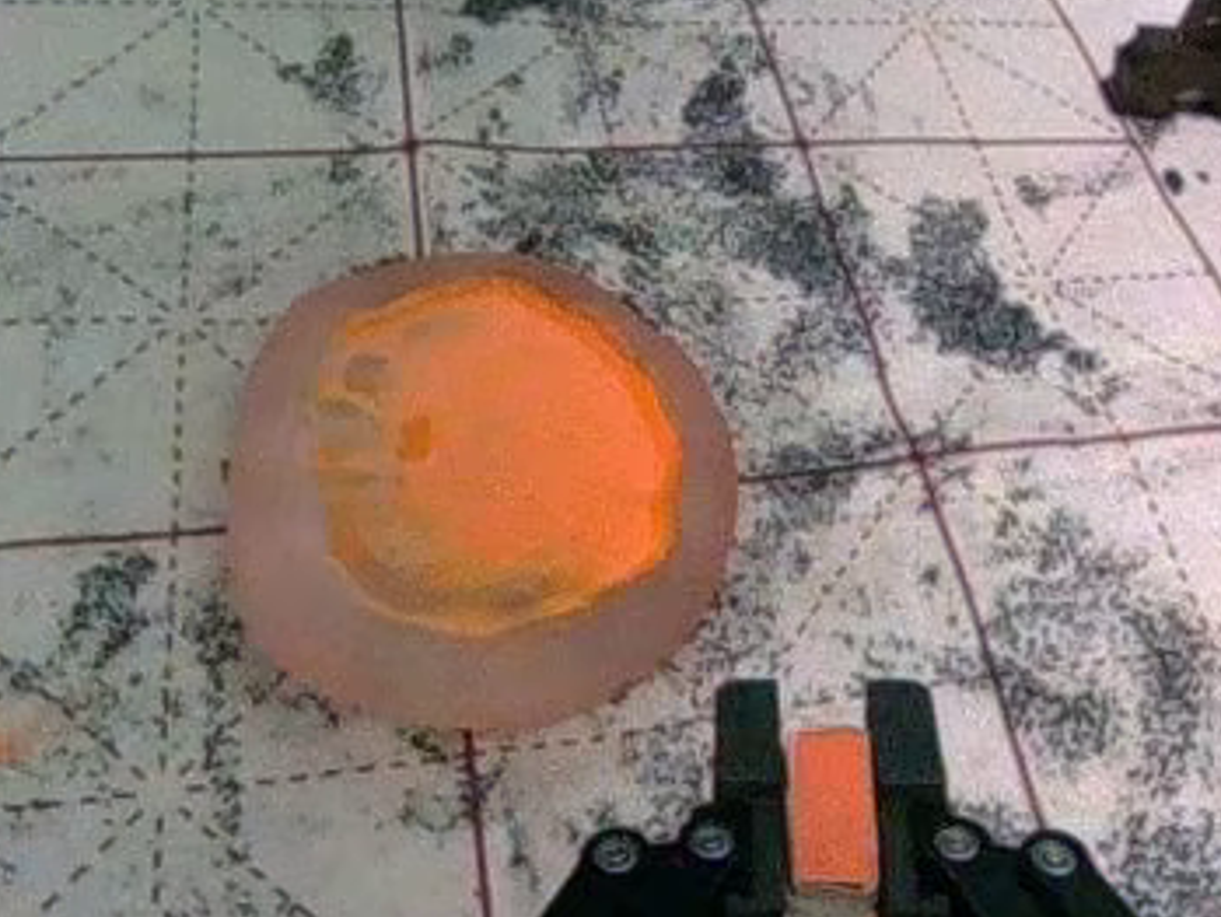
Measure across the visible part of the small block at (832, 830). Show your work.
Actual size: about 1.7 cm
Opposite edges: (832, 729), (832, 890)
Apparent size = 890 - 729 = 161 px
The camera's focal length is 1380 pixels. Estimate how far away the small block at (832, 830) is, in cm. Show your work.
Distance = focal length * actual size / apparent size = 1380 * 1.7 / 161 = 14.6 cm
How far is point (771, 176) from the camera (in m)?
0.35
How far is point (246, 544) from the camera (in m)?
0.24
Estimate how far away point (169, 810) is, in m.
0.22
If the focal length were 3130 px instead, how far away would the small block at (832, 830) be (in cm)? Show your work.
Distance = focal length * actual size / apparent size = 3130 * 1.7 / 161 = 33.0 cm
